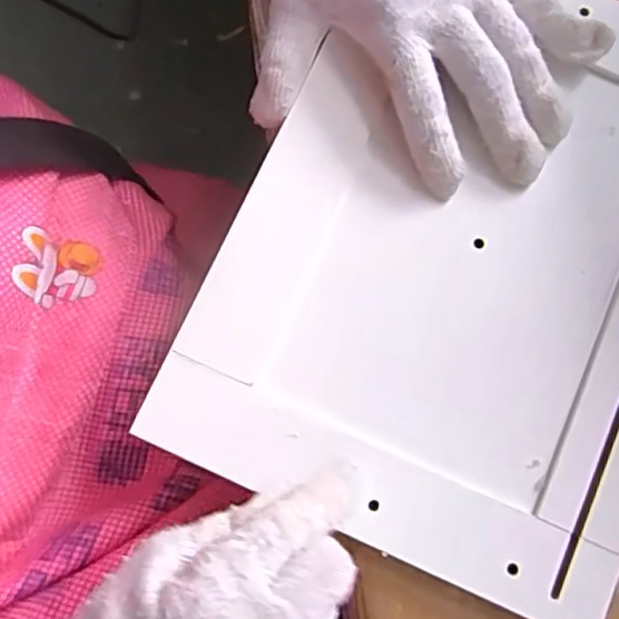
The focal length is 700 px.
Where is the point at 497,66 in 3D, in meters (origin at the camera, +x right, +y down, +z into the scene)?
(0.084, -0.109, 0.306)

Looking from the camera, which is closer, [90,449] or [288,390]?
[288,390]

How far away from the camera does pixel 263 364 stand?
0.319 meters

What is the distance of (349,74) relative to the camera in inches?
13.07

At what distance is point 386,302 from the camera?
327mm

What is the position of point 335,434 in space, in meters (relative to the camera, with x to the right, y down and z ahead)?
(0.012, 0.055, 0.313)

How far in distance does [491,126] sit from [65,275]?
236 millimetres

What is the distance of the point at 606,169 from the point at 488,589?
0.199 m

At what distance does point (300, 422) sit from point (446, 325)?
0.080m

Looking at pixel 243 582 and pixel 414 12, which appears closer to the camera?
pixel 243 582

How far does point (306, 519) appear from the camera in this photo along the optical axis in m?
0.275

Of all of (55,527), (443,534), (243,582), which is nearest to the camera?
(243,582)

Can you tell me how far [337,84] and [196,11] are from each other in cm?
93.8

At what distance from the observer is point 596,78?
0.333 metres

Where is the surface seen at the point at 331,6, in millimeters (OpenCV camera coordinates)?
(10, -142, 321)

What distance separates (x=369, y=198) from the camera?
0.331 metres

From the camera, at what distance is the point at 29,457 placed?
379mm

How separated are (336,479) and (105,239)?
0.190 metres

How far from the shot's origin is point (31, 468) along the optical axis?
0.378 meters

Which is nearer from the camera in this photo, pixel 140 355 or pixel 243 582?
pixel 243 582

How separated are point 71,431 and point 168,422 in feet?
0.323

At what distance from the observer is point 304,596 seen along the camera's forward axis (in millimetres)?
254

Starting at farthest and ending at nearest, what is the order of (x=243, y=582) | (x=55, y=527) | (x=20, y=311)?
1. (x=55, y=527)
2. (x=20, y=311)
3. (x=243, y=582)
